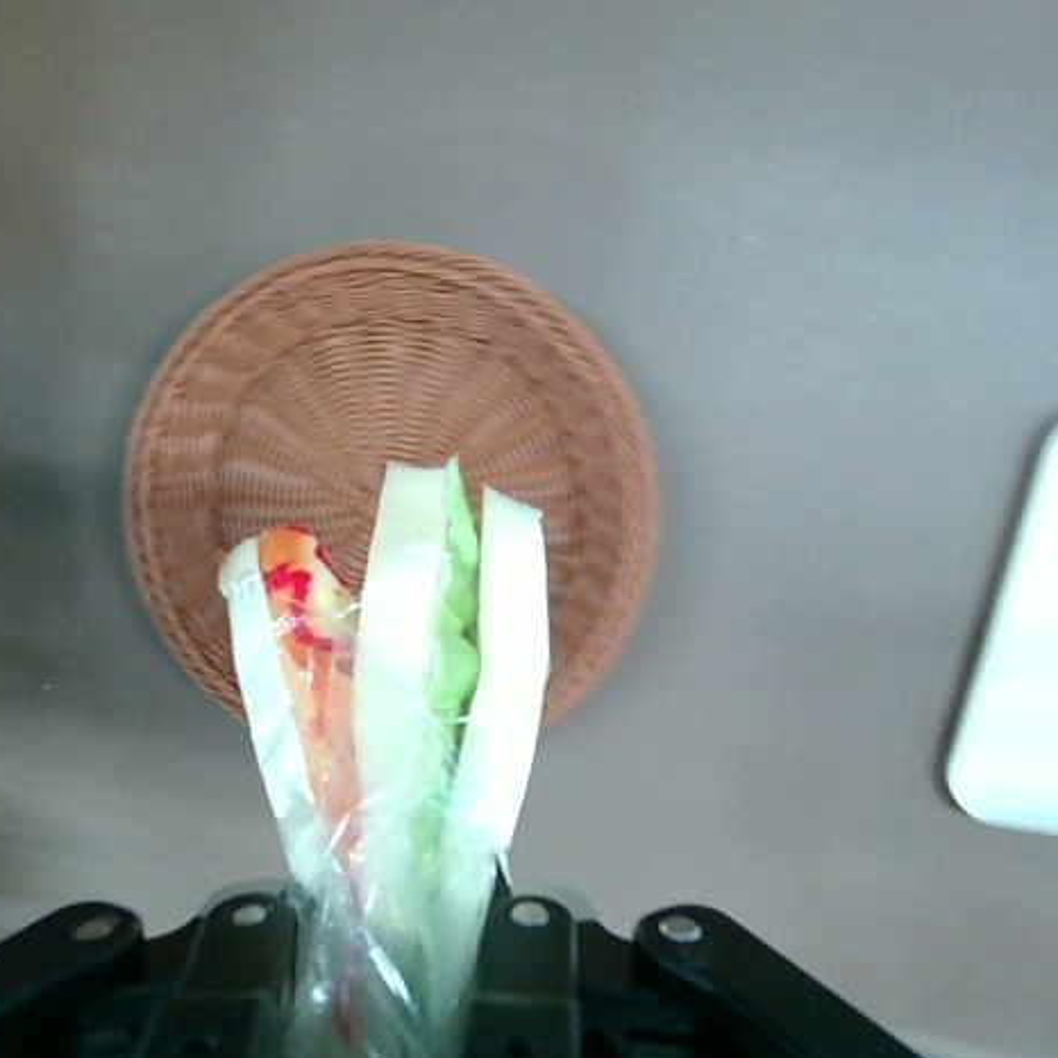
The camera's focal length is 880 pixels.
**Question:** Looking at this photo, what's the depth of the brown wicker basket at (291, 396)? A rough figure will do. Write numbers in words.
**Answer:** Fifty-one centimetres

